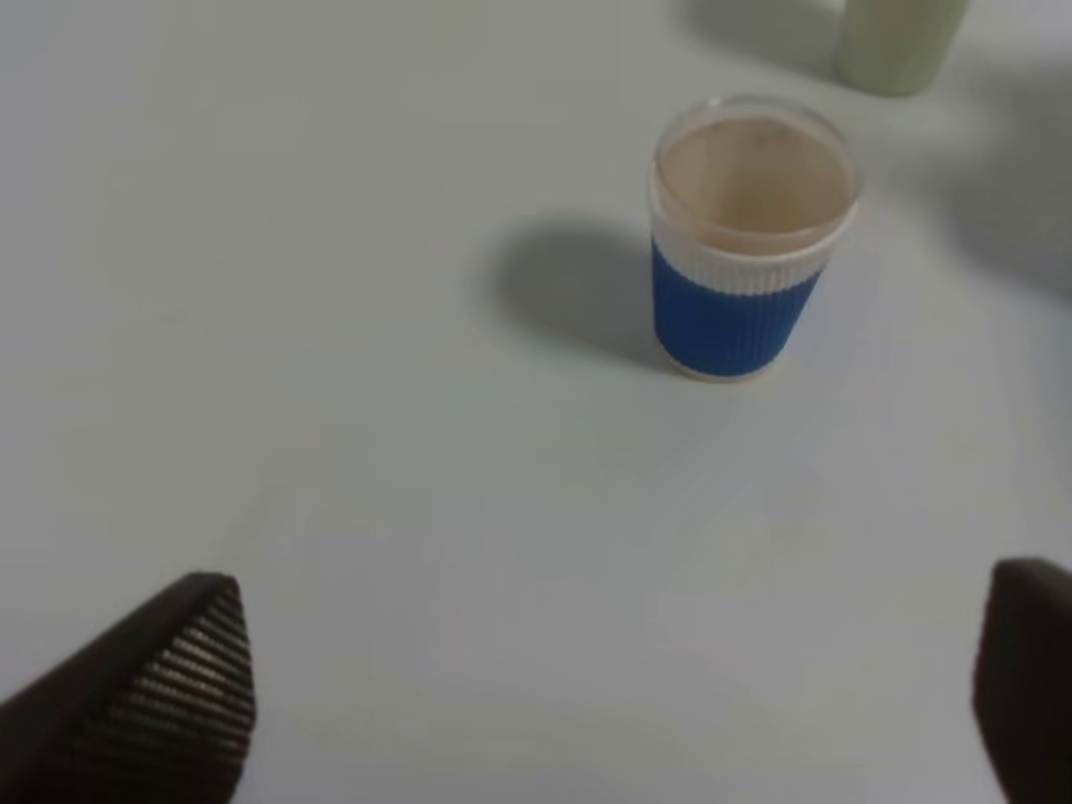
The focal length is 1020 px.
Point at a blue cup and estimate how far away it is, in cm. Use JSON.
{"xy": [737, 252], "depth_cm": 21.9}
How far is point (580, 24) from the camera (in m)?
0.341
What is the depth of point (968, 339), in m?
0.273
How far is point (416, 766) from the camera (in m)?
0.214
